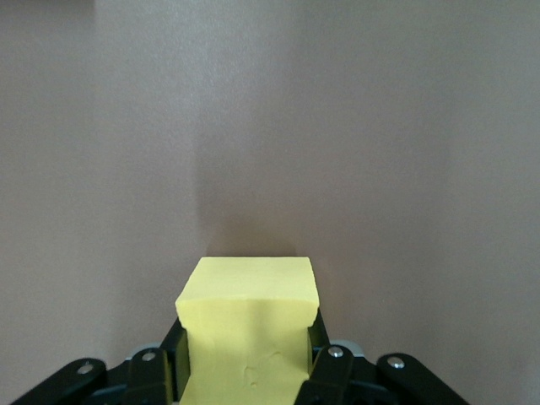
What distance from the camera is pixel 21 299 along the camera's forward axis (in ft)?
0.644

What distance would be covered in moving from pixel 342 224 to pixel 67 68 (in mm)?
179

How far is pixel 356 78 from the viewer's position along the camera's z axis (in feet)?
0.596

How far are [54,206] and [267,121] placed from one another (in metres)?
0.134

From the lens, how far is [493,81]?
18.1 centimetres

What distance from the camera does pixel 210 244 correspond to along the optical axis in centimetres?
19.4

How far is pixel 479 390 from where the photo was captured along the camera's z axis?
0.678ft

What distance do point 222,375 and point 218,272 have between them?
0.046 meters

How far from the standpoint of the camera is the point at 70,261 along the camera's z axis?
0.194m

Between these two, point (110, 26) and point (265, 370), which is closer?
point (265, 370)

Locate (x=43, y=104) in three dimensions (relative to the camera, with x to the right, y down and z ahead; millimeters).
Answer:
(-129, -56, 183)

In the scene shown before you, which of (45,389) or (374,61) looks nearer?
(45,389)

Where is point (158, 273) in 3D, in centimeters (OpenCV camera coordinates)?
(-6.8, 4.2, 19.5)

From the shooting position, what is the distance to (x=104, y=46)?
179mm

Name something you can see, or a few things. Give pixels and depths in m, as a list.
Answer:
- yellow block (249, 324): 0.134 m

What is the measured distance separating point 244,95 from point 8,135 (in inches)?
5.39

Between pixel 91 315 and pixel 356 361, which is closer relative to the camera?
pixel 356 361

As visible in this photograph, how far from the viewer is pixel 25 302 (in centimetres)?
19.6
